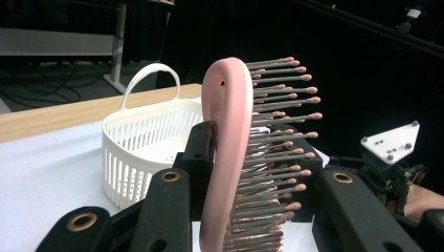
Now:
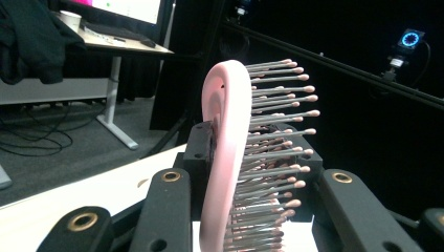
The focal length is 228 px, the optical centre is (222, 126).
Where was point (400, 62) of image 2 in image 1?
[418, 13]
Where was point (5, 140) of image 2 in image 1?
[16, 92]
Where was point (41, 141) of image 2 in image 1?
[50, 95]
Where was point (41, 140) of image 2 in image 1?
[50, 94]
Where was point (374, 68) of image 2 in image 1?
[389, 20]
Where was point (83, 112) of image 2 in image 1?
[89, 71]
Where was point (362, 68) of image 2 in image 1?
[376, 21]
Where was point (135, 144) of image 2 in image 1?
hidden
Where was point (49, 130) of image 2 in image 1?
[58, 86]
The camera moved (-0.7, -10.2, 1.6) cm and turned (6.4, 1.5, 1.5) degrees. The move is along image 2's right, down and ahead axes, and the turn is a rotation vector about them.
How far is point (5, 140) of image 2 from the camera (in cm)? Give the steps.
Match in image 1: (16, 92)
Lens distortion: small
Without the rotation = (16, 92) rotated by (-6.4, -1.5, -1.5) degrees = (6, 123)
Disparity in y = 123 - 140 = -17 px
Pixels from centre = 123 - 126 = -3 px
Depth = (focal length * move down - pixels from centre * move ahead) / disparity = (228 * (-10.2) - (-3) * 1.6) / (-17) = (-2325.6 - (-4.8)) / (-17) = -2320.8 / (-17) = 136.5 cm
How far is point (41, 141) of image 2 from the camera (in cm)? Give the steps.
Match in image 1: (50, 95)
Lens distortion: small
Without the rotation = (50, 95) rotated by (-6.4, -1.5, -1.5) degrees = (41, 125)
Disparity in y = 125 - 141 = -16 px
Pixels from centre = 125 - 126 = -1 px
Depth = (focal length * move down - pixels from centre * move ahead) / disparity = (228 * (-10.2) - (-1) * 1.6) / (-16) = (-2325.6 - (-1.6)) / (-16) = -2324 / (-16) = 145.2 cm
